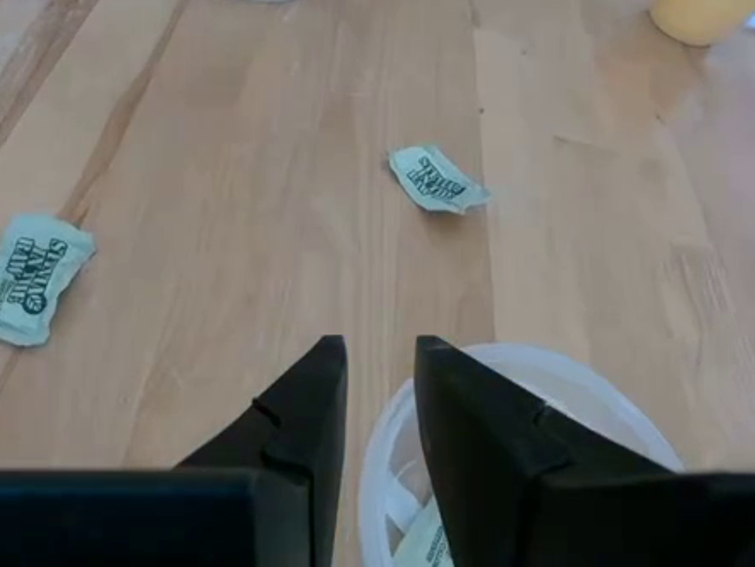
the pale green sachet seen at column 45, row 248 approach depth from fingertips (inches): 4
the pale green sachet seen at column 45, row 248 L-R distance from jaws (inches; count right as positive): -5
